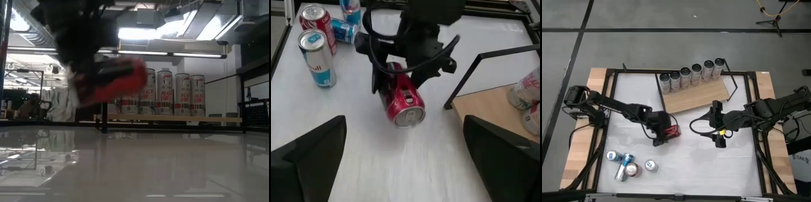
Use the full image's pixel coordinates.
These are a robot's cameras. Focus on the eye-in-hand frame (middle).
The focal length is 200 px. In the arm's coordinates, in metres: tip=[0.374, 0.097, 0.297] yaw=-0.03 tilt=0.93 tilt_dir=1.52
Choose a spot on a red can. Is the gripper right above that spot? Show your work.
Red can: at (402, 100)
Going straight down, the gripper lands at: (388, 191)
Offset right in the picture ≈ 0.017 m
Offset up in the picture ≈ 0.113 m
Picture right, in the arm's axes = (cos(yaw), sin(yaw)) = (cos(-0.03), sin(-0.03)) = (1.000, -0.030)
Picture up, in the arm's axes = (-sin(yaw), cos(yaw)) = (0.030, 1.000)
Move = offset right * picture right + offset up * picture up = 0.017 * (1.000, -0.030) + 0.113 * (0.030, 1.000) = (0.020, 0.112) m
New position = tip + move = (0.374, 0.097) + (0.020, 0.112) = (0.394, 0.209) m
Length of the move = sqrt(0.020^2 + 0.112^2) = 0.114 m
Lined up (within 0.02 m)? 0.114 >= 0.02, so no
